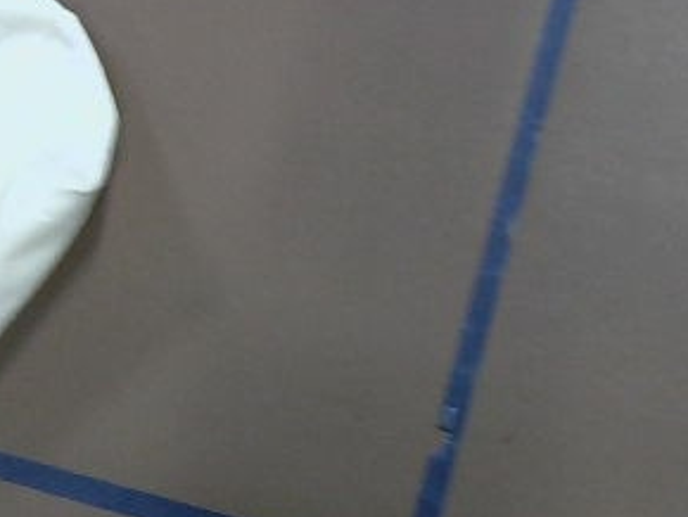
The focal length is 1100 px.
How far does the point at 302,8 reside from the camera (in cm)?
44.3

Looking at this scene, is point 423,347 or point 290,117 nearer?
point 423,347

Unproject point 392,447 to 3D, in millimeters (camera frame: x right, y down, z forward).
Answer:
(18, 69, 401)

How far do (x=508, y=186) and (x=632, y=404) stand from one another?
0.09 metres

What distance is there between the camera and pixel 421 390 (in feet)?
1.32

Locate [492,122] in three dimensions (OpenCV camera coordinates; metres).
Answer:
(0.057, -0.053, 0.420)

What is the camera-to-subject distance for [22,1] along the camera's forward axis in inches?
17.99

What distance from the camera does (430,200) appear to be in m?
0.42

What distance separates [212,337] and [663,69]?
20.0cm

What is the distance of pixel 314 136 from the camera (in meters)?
0.43

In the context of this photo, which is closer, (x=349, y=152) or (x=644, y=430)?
(x=644, y=430)

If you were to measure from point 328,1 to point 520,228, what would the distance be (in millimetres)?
121

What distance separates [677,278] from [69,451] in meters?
0.23

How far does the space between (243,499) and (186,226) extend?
0.348 ft

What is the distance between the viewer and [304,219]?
1.395 ft

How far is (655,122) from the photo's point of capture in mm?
409

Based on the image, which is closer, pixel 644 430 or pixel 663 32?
pixel 644 430

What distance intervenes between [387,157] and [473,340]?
79mm

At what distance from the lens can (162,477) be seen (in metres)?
0.41

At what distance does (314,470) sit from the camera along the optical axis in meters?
0.40

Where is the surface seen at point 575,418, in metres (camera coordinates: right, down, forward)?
(0.084, 0.058, 0.392)
